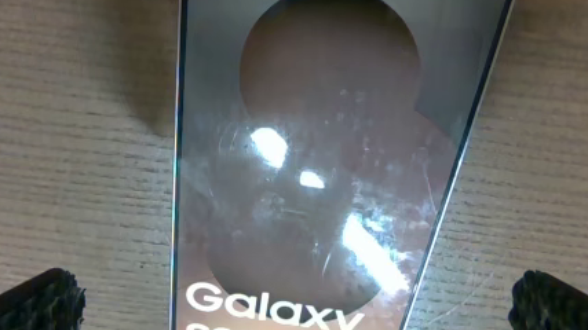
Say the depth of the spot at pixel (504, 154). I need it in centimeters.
12.8 centimeters.
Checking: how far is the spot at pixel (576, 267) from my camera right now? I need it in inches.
5.7 inches.
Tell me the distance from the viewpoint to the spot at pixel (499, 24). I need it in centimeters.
10.1 centimeters.
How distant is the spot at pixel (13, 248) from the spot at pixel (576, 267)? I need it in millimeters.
186 millimeters.
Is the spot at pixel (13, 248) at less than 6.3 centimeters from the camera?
Nope.
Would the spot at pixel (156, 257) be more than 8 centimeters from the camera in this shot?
Yep.
